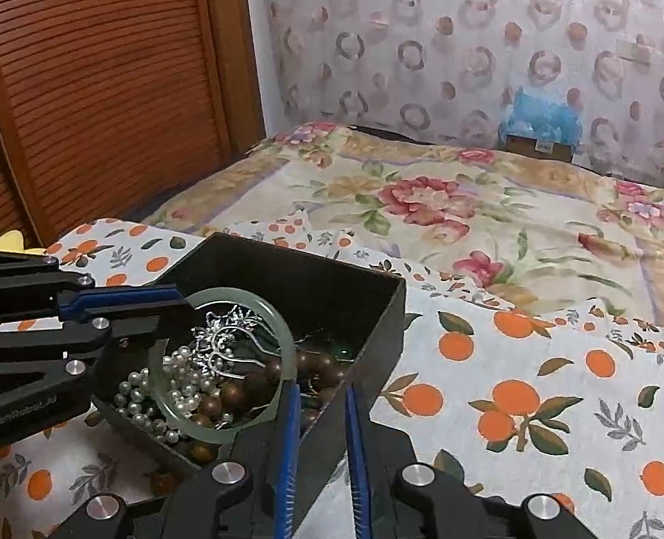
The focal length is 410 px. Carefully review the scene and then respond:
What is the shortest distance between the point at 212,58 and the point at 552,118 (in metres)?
1.432

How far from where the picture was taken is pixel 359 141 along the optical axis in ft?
4.347

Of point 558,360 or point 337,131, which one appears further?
point 337,131

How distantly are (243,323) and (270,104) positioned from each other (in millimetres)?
2246

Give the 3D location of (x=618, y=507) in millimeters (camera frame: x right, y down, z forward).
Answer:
(141, 112, 136)

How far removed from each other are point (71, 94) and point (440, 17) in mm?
1575

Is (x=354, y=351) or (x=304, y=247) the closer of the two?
(x=354, y=351)

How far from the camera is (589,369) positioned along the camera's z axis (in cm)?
20.3

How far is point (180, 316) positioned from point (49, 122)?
873mm

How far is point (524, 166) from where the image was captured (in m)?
1.116

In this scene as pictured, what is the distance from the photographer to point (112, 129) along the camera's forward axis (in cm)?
89.7

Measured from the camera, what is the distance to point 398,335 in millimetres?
211

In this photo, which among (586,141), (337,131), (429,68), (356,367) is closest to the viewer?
(356,367)

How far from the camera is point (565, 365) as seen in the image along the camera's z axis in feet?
0.682

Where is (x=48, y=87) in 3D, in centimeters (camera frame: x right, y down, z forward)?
(-63.2, -42.5, 69.0)

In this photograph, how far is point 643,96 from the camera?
1.301 metres

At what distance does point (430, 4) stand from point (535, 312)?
1605mm

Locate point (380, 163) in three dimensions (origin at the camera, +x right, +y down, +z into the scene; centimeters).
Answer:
(15.1, -32.7, 122.4)

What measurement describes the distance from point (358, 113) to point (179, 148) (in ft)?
3.889

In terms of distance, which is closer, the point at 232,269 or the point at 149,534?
the point at 149,534

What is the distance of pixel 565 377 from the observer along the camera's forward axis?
202mm

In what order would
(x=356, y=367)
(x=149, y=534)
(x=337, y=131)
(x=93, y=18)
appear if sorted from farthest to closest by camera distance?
(x=337, y=131)
(x=93, y=18)
(x=356, y=367)
(x=149, y=534)

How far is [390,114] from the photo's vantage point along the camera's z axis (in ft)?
6.496
